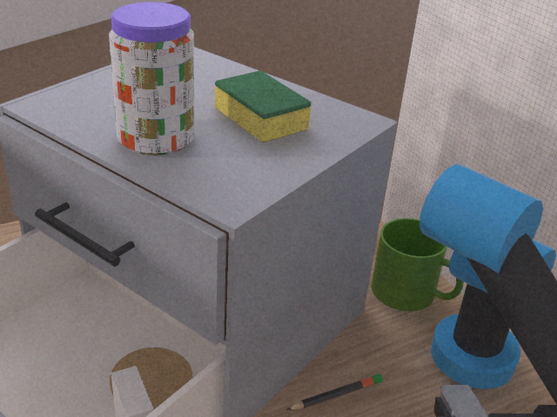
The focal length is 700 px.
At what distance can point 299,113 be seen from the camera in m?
0.764

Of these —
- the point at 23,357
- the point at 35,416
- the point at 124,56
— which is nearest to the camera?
the point at 124,56

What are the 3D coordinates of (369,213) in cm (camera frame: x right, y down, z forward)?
(11.1, 0.6, 85.4)

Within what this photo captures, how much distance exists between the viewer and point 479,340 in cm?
85.4

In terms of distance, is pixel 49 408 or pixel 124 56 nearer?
pixel 124 56

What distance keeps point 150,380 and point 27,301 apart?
0.221 m

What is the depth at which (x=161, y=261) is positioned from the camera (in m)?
0.694

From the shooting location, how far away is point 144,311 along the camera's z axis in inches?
36.74

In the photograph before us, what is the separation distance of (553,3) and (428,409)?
611 millimetres

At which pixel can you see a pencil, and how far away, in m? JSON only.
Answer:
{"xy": [338, 392], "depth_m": 0.840}

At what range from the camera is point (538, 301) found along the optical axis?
67.5cm

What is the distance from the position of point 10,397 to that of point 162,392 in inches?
6.92

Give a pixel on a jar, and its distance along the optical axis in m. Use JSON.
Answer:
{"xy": [152, 77], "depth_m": 0.664}

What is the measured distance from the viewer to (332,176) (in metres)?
0.733

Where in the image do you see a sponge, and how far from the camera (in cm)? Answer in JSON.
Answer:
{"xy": [262, 105], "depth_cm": 75.2}

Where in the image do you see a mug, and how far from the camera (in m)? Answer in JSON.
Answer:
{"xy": [406, 272], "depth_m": 0.945}

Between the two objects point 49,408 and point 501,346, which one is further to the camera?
point 501,346

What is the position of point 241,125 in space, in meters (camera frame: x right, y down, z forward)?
(-0.041, -0.093, 0.777)

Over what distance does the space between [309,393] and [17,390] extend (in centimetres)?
34.5

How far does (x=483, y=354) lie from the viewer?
0.866 metres

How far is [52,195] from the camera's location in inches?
30.58
